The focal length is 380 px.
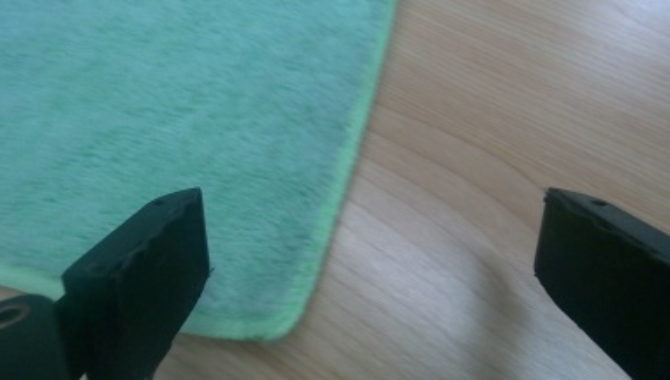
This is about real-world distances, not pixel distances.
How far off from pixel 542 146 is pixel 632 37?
0.233 feet

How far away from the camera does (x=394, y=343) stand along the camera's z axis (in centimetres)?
10.9

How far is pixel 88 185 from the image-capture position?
0.444ft

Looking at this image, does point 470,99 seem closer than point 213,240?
No

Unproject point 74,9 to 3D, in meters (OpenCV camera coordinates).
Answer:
(-0.124, -0.086, 0.179)

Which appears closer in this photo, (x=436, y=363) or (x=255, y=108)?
(x=436, y=363)

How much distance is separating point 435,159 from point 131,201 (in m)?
0.107

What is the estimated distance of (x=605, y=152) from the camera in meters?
0.131

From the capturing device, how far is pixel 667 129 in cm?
13.4

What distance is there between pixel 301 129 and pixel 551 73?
100 mm

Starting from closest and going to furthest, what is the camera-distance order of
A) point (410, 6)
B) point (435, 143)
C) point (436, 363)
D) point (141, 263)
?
1. point (141, 263)
2. point (436, 363)
3. point (435, 143)
4. point (410, 6)

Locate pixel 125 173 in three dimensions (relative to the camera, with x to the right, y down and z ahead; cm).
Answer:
(-7.5, -0.6, 13.7)

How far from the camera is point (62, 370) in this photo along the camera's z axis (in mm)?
52

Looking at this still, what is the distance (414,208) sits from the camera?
0.126 metres

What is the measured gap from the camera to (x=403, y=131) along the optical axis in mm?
140

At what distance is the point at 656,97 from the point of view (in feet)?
0.460

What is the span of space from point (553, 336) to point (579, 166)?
59 mm

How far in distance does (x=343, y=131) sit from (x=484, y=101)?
2.16 inches

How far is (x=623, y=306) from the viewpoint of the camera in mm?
68

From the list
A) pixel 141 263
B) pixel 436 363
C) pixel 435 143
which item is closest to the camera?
pixel 141 263

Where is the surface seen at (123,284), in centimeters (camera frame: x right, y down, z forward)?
(-3.3, 1.5, 6.1)

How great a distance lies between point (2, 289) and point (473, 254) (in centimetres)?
14.8
